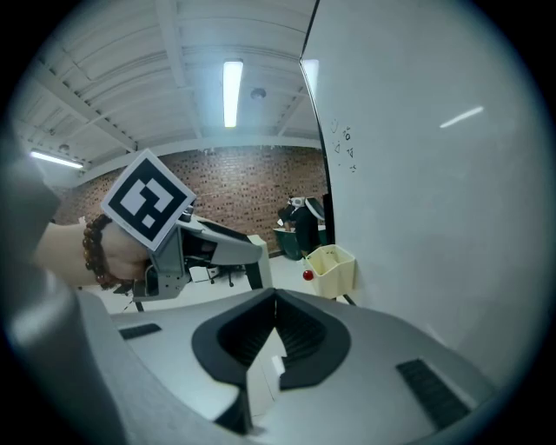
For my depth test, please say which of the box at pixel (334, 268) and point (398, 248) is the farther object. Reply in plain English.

The box at pixel (334, 268) is the farther one.

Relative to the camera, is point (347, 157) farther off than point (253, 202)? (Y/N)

N

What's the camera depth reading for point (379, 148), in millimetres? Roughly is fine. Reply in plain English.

178 mm from the camera.

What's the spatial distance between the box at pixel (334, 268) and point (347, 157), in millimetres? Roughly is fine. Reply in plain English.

266 mm

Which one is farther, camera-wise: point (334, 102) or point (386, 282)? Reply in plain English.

Point (334, 102) sits farther back.

